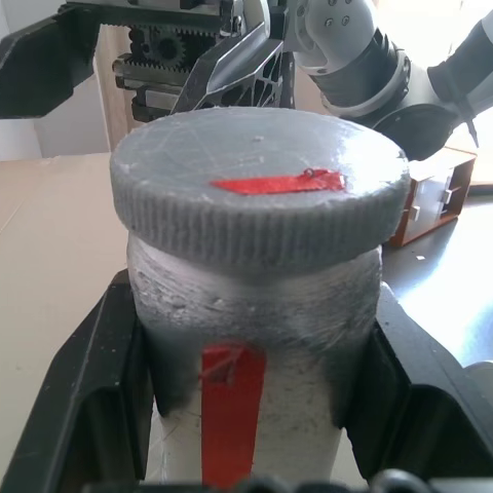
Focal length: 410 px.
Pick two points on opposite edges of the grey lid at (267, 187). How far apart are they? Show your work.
True size ≈ 4.4 cm
Endpoints: (113, 187), (408, 187)
Apparent size = 408 − 113 = 295 px
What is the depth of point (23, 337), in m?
0.322
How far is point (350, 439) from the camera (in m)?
0.077
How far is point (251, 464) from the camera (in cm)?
7.5
